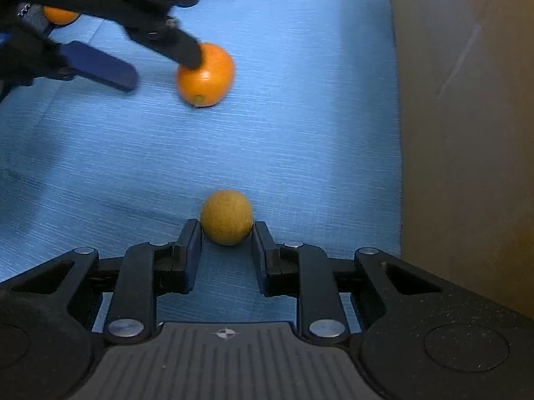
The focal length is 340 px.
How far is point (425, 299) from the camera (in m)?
0.06
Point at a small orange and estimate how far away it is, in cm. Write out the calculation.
Pixel: (203, 87)
Opposite edges: (184, 100), (228, 53)
Size in pixels = √((228 − 184)² + (100 − 53)²) = 64 px
Physical size ≈ 3.9 cm
Depth = focal length × physical size ÷ size in pixels = 340 × 3.9 ÷ 64 = 20.7 cm
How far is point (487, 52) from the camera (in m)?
0.09
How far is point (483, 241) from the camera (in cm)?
8.1
